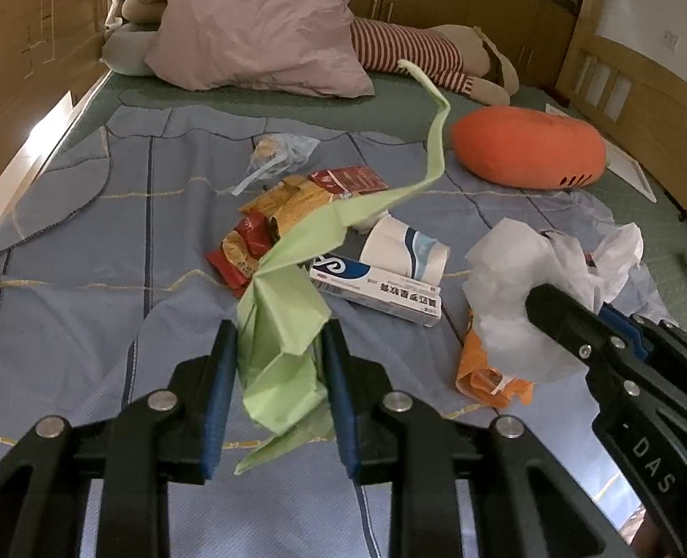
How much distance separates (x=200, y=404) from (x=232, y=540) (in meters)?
0.195

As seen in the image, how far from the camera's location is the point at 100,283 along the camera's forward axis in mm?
296

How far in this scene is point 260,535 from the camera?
8.18 inches

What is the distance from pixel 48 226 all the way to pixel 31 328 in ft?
0.441

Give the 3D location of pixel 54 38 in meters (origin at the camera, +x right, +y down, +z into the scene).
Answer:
(-0.454, -0.387, 0.375)

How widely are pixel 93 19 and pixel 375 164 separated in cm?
67.0

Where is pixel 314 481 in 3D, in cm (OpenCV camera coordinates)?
(-1.5, 14.8, 24.4)

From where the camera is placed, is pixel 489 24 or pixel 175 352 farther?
pixel 489 24

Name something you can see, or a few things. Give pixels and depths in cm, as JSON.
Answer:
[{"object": "orange cushion", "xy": [530, 145], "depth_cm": 55.9}, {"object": "tube box", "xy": [377, 292], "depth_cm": 34.4}, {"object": "red box", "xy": [347, 180], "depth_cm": 46.6}, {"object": "paper cup", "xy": [402, 249], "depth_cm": 37.8}, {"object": "crumpled green bag", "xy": [287, 316], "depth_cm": 10.0}, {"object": "pink pillow", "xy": [263, 30], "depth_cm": 62.7}]

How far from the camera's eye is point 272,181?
0.458 metres

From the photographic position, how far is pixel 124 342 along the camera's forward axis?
0.267m

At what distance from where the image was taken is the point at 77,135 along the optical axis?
441mm

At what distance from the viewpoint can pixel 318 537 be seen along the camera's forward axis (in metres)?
0.216

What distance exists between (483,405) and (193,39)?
74.4 cm

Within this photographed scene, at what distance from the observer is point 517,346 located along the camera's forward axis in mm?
154

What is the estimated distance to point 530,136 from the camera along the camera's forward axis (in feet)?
1.830

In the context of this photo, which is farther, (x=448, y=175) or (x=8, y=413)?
(x=448, y=175)

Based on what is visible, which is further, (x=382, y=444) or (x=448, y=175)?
(x=448, y=175)
